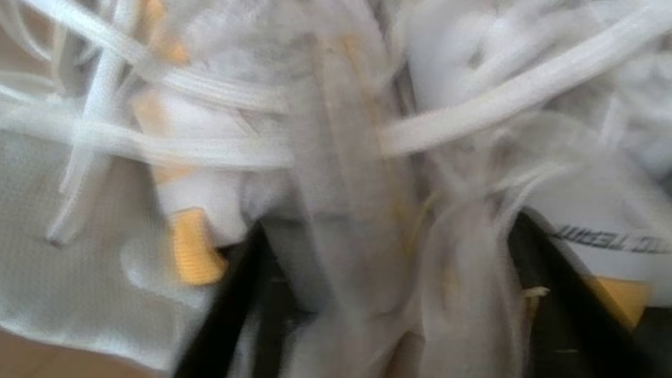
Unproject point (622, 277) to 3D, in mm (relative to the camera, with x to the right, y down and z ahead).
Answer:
(58, 18, 108)

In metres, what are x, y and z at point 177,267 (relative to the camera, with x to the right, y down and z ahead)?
(-0.037, 0.018, 0.126)

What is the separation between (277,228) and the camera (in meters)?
0.113

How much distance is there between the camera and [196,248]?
120 millimetres

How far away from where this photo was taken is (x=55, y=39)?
12.8 cm

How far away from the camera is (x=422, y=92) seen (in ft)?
0.353

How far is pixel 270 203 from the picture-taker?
113mm

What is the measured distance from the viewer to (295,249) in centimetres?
11.2

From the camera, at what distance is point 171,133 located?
0.382 feet

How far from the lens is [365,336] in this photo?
112 millimetres

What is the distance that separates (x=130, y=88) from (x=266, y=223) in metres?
0.041

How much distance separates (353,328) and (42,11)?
98 millimetres

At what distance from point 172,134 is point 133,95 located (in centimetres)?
1.3

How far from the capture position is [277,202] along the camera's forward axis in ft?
0.368

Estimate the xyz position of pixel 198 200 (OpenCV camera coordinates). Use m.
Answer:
(-0.030, 0.003, 0.119)
